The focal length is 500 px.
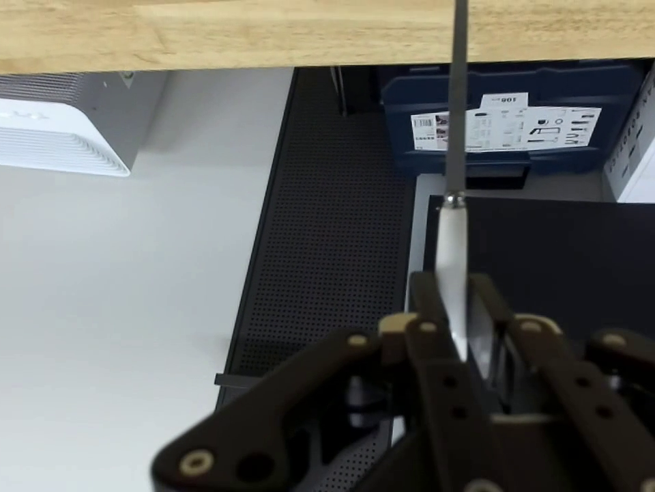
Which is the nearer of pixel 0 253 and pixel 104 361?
pixel 104 361

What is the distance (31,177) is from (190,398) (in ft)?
2.136

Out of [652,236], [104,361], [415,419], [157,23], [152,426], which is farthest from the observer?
[104,361]

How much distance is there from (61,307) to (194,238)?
0.297 metres

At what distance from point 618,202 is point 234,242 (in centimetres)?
71.9

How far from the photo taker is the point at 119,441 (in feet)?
3.050

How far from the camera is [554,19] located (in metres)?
0.365

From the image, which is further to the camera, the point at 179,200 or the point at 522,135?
the point at 179,200

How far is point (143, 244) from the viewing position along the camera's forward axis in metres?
1.066

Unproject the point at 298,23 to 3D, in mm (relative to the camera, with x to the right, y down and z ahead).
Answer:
(-23, -181, 411)

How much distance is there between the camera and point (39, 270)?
3.572ft

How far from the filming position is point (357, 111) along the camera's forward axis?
37.42 inches

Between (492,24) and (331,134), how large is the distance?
69.4 cm

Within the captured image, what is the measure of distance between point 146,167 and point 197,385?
50.0 centimetres

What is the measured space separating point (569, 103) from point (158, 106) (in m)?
0.886

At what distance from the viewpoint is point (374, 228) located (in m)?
0.960

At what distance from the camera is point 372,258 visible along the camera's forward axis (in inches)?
37.00

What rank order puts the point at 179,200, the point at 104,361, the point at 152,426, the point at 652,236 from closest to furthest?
1. the point at 652,236
2. the point at 152,426
3. the point at 104,361
4. the point at 179,200

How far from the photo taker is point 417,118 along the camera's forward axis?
0.815 meters

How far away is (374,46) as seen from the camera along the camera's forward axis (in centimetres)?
42.0

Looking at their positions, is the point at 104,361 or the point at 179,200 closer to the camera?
the point at 104,361

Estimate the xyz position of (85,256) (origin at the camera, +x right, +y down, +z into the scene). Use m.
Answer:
(-0.501, 0.022, 1.081)

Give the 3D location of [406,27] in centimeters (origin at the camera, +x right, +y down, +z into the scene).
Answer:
(6.3, -17.4, 39.5)
